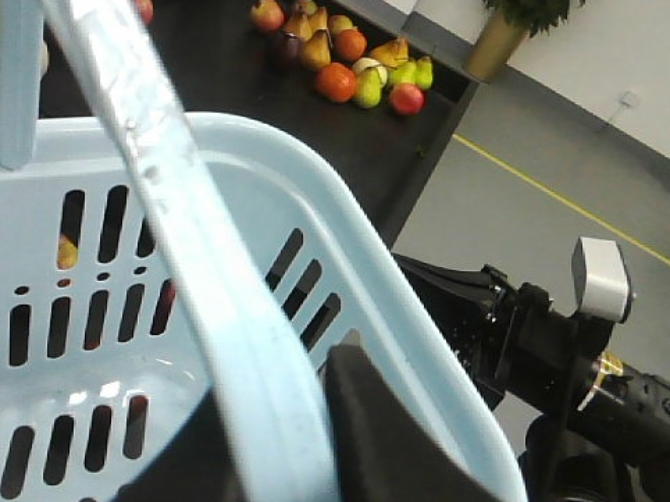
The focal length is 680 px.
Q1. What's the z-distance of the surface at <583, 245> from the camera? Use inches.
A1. Estimated at 17.4 in.

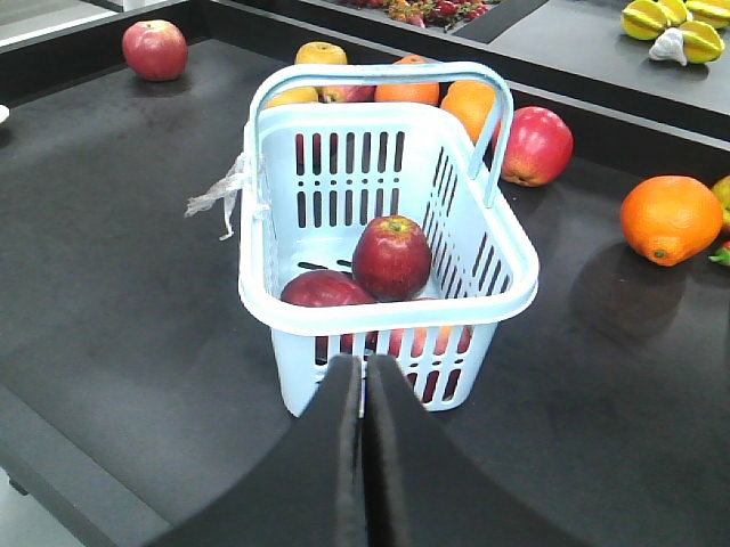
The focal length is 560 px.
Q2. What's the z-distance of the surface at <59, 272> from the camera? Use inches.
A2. Estimated at 21.9 in.

